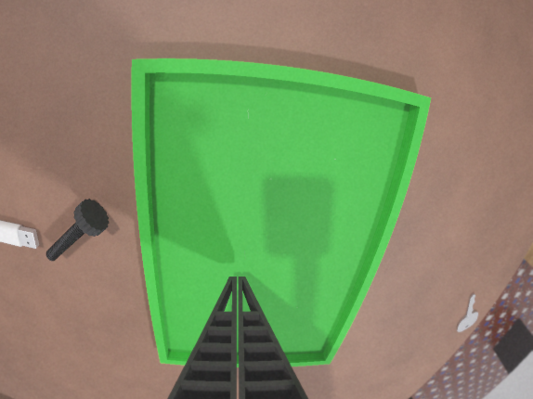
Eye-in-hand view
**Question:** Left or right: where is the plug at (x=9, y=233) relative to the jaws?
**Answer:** left

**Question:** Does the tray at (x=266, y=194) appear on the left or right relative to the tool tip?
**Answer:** right

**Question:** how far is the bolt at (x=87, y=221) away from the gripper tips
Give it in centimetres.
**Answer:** 8.4 centimetres

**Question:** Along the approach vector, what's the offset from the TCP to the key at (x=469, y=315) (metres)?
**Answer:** 0.016 metres

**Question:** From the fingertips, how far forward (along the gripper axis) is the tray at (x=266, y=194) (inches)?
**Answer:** 0.6 inches

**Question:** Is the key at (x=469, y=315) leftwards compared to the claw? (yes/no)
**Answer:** no

